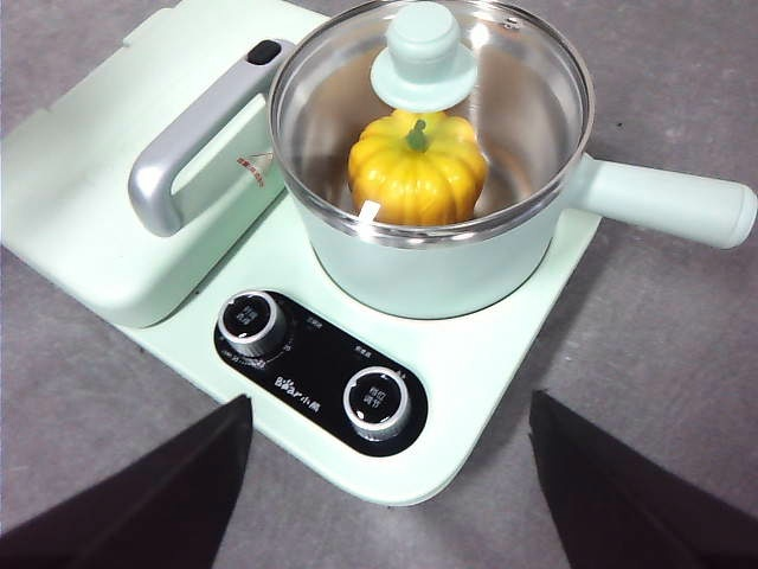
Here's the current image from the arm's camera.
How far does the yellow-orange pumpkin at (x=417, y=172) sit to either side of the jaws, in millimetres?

15 right

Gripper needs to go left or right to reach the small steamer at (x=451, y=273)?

right

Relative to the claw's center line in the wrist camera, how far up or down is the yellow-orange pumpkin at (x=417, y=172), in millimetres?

23 up

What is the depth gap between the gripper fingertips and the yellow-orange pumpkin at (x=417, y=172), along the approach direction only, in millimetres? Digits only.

190

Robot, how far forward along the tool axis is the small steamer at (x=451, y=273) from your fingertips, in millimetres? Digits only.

135

